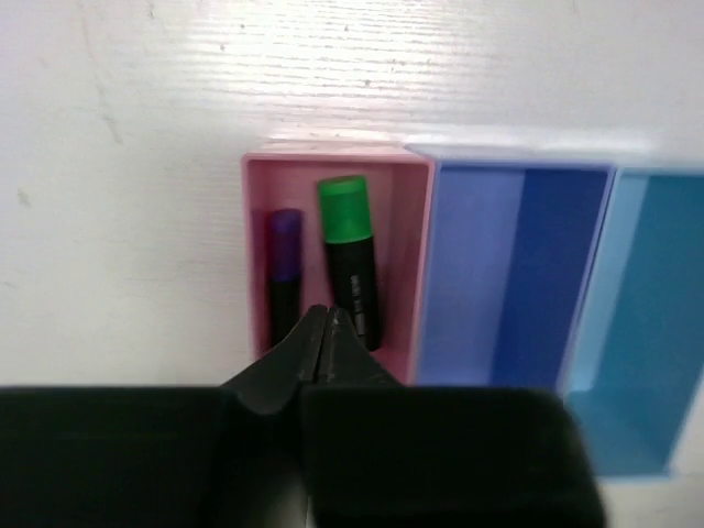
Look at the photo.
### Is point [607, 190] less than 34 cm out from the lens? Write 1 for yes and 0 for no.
1

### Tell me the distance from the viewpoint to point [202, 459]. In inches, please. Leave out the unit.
1.3

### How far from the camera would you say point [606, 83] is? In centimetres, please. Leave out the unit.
22.9

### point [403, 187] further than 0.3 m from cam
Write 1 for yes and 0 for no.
0

